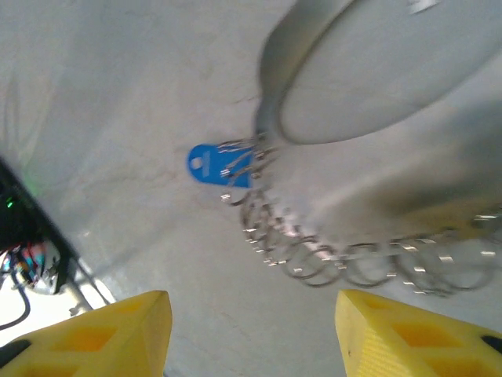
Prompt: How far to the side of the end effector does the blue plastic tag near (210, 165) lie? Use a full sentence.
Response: The side-to-side move that centers the gripper on the blue plastic tag near (210, 165) is 2.2 cm left.

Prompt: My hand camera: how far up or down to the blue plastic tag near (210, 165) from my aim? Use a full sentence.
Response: Seen from the wrist camera, the blue plastic tag near (210, 165) sits off the gripper axis vertically, at 1.0 cm up.

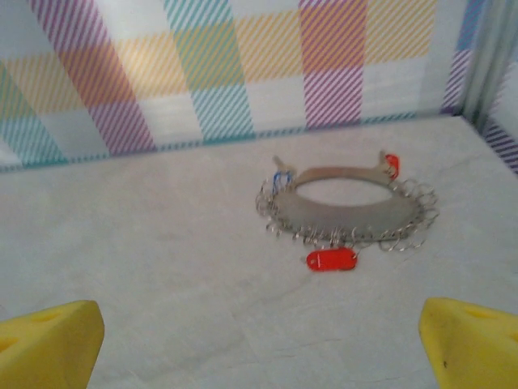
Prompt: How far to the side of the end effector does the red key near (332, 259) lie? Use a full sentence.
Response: The side-to-side move that centers the gripper on the red key near (332, 259) is 7.4 cm right.

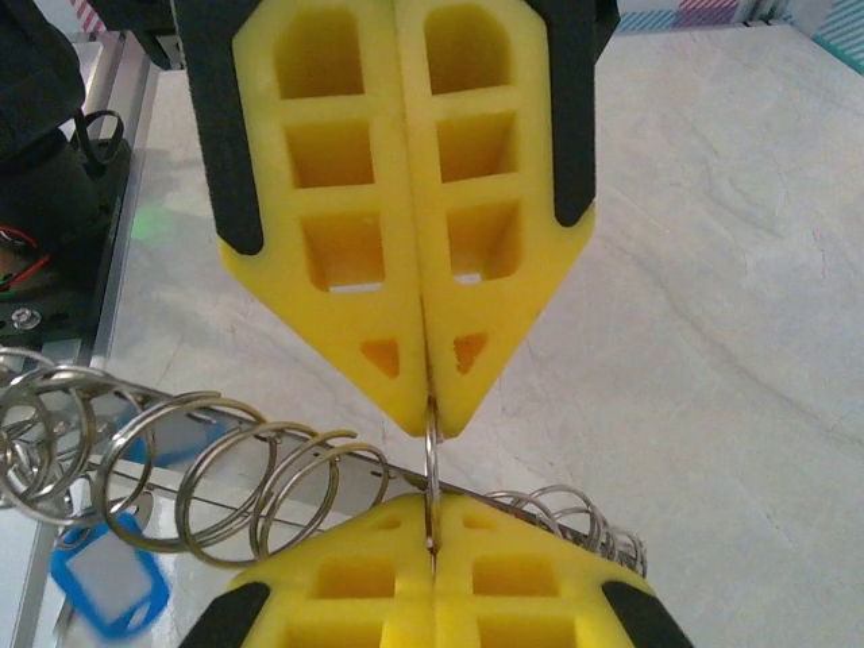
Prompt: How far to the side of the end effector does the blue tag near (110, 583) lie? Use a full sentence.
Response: The side-to-side move that centers the gripper on the blue tag near (110, 583) is 14.3 cm left.

